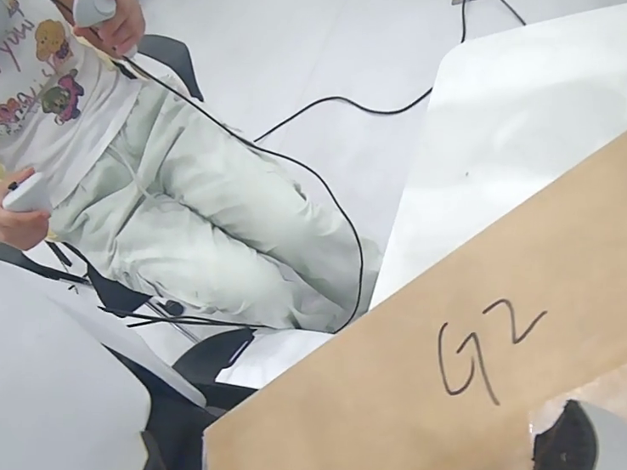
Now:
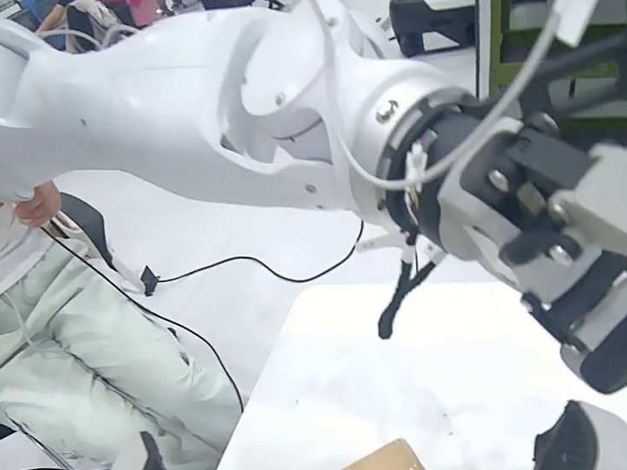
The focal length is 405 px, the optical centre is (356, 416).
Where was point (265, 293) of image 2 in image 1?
[358, 133]
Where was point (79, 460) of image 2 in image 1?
[213, 313]
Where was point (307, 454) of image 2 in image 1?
hidden
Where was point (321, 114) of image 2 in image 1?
out of view
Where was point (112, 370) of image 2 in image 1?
[230, 213]
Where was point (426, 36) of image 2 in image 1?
out of view
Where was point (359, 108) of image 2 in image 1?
out of view
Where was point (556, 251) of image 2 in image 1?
out of view
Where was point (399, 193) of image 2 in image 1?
out of view
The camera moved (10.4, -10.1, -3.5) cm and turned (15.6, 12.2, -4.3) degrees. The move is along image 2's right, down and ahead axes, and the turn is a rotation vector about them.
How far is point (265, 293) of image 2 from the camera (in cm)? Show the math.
Match in image 1: (358, 133)
Lens distortion: too large to triangulate
Estimated depth ≈ 152.2 cm
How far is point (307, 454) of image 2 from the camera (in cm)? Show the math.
Match in image 1: hidden, so can't triangulate
Estimated depth ≈ 43.9 cm
